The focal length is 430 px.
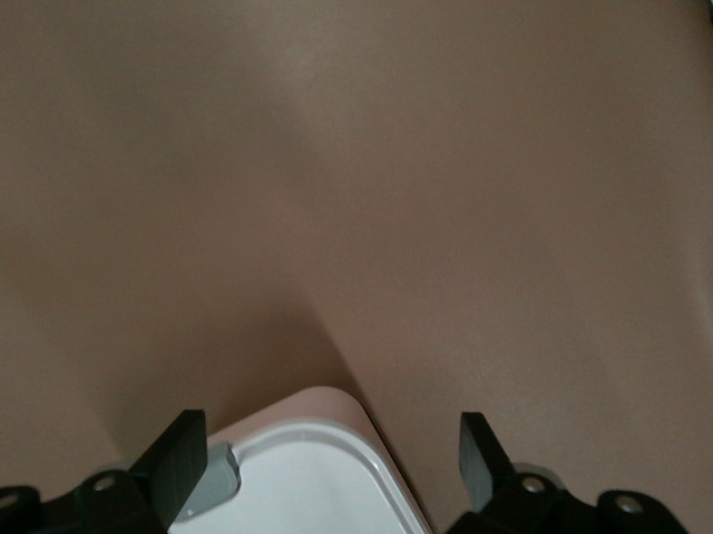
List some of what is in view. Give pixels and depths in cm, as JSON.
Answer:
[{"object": "clasp", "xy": [217, 482], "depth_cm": 27.1}]

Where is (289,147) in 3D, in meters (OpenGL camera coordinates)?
(-0.065, 0.115, -0.399)

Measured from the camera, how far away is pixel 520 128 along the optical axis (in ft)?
1.288

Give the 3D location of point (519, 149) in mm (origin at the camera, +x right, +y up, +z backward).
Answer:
(147, 112, -395)

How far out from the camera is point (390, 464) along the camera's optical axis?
0.978ft

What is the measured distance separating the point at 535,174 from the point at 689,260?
169 mm

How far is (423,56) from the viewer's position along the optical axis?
0.388m

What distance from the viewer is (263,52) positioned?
1.281ft

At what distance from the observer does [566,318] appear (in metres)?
0.410

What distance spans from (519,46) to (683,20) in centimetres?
14.4

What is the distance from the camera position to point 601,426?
421 mm

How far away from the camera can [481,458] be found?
0.121m

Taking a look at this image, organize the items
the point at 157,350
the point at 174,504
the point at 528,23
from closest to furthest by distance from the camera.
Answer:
the point at 174,504, the point at 528,23, the point at 157,350

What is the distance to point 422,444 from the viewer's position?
1.394 feet

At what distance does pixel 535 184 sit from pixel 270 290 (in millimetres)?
267

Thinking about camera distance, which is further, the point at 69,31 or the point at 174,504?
the point at 69,31

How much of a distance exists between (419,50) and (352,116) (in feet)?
0.274

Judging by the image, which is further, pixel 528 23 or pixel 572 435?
pixel 572 435
